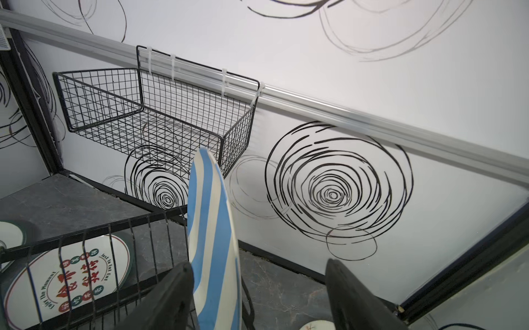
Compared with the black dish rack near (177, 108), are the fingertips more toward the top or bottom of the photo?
Bottom

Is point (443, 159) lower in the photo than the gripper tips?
No

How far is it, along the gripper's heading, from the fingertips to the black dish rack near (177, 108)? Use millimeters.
About 373 millimeters

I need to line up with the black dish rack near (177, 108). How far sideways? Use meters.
Left: 0.181 meters

